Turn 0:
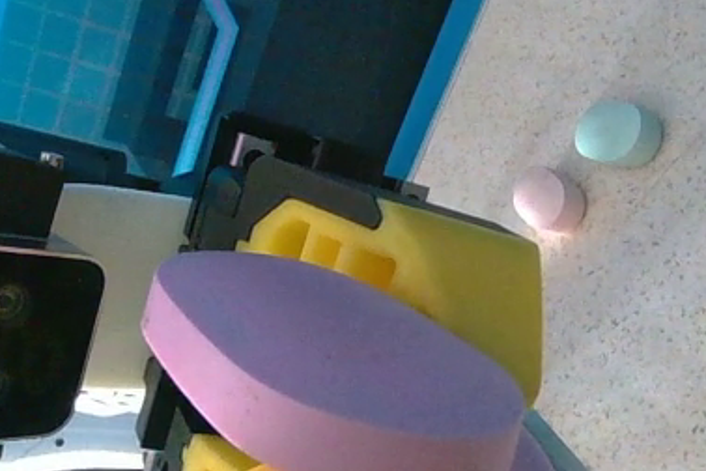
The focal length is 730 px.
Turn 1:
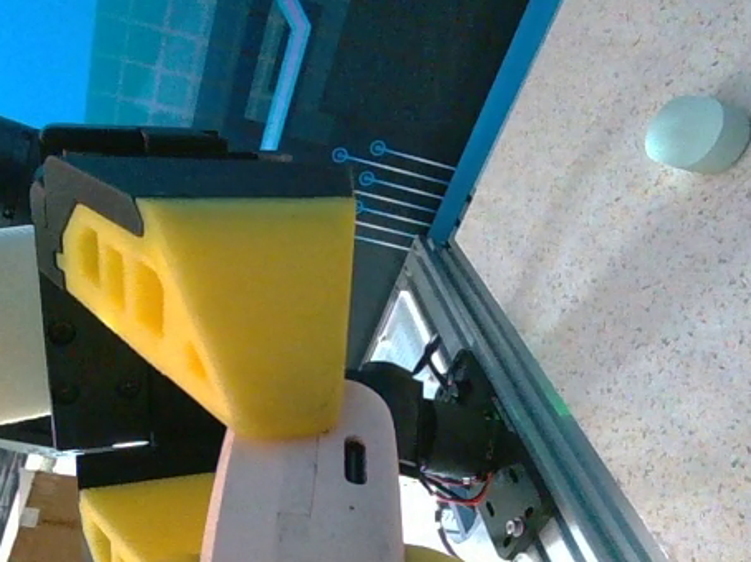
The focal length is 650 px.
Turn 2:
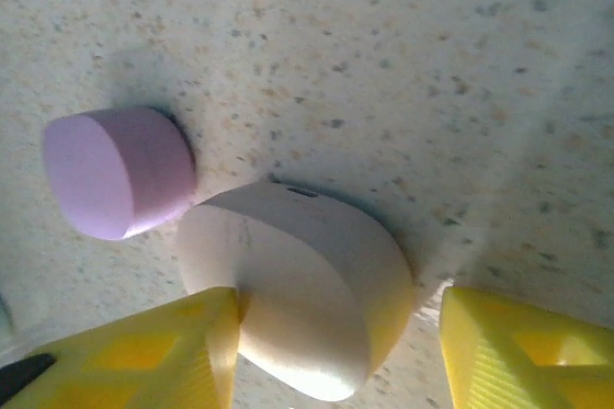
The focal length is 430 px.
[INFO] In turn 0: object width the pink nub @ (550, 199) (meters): 0.055
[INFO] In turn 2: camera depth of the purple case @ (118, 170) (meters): 0.117
